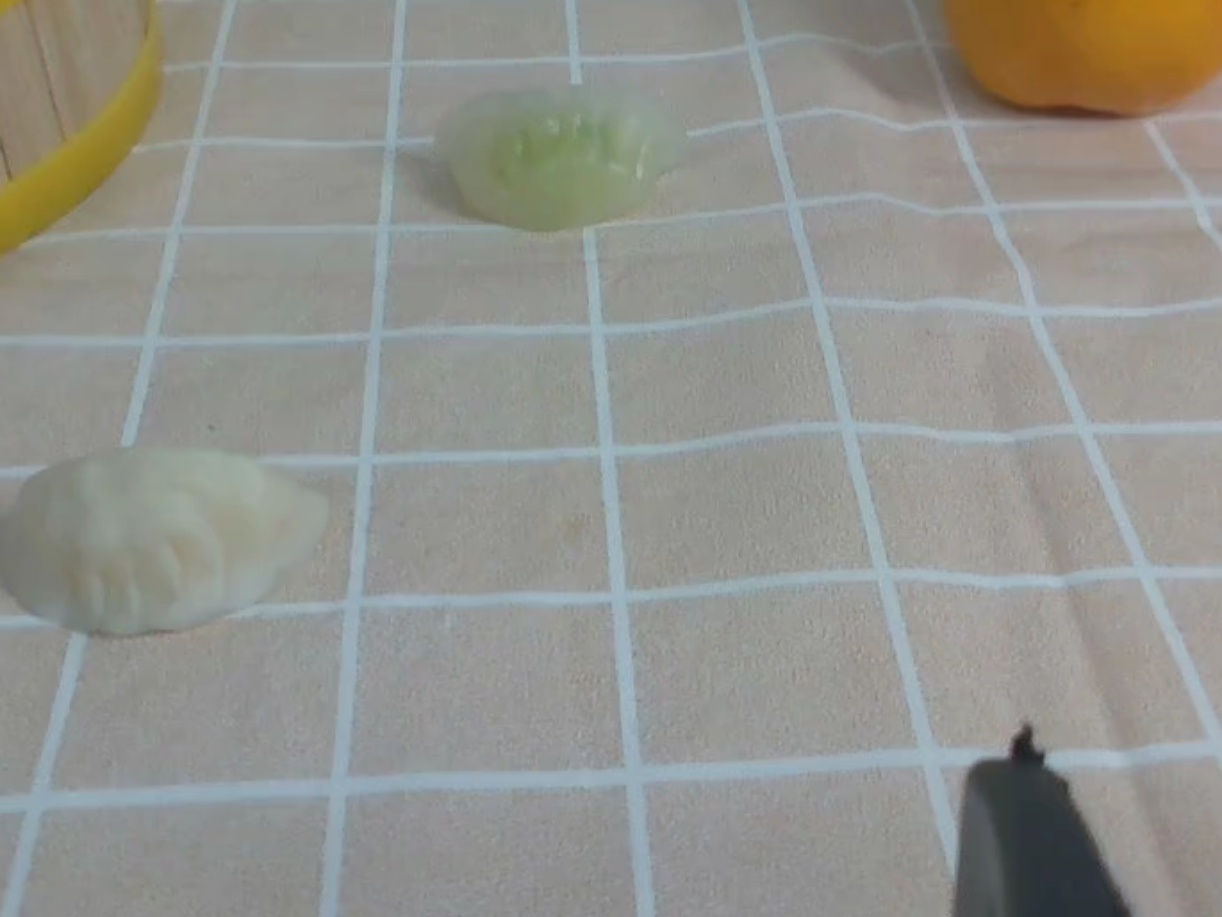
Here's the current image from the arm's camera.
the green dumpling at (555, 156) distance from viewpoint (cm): 37.5
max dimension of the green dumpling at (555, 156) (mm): 58
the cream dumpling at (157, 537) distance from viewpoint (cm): 28.3
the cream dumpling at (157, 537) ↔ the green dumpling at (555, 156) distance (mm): 143
